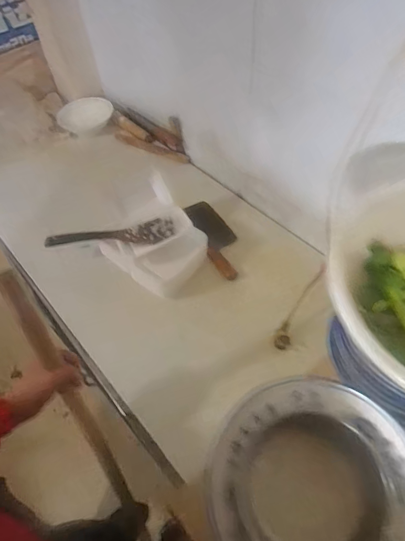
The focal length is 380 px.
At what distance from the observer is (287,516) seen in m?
0.43

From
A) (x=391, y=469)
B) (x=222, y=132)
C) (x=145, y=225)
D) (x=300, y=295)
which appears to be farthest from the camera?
(x=222, y=132)

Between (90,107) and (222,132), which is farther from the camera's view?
(90,107)

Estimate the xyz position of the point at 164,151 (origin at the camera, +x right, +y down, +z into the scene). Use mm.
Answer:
(-123, -390, 1254)

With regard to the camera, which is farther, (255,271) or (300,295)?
(255,271)

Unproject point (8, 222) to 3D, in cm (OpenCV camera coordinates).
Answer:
(-62.1, -15.2, 122.5)

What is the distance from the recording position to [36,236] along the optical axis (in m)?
1.20

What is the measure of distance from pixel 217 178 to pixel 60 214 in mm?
509

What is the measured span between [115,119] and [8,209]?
0.47 meters

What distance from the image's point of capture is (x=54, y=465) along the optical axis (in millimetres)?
1509

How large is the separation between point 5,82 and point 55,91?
0.719 feet

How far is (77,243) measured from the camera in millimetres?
1051

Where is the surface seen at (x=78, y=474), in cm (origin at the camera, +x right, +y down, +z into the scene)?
(-48.8, 80.2, 150.2)

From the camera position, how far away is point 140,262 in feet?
2.88

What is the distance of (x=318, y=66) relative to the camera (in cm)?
89.0

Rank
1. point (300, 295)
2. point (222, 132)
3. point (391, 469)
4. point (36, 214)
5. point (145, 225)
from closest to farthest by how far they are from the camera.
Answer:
point (391, 469), point (300, 295), point (145, 225), point (222, 132), point (36, 214)

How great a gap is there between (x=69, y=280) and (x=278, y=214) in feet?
1.99

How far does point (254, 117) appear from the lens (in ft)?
3.43

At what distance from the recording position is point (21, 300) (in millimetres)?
601

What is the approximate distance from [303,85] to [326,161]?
19.5 centimetres

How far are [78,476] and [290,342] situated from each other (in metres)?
1.16

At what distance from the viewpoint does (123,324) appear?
2.998ft

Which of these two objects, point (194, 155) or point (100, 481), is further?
point (100, 481)
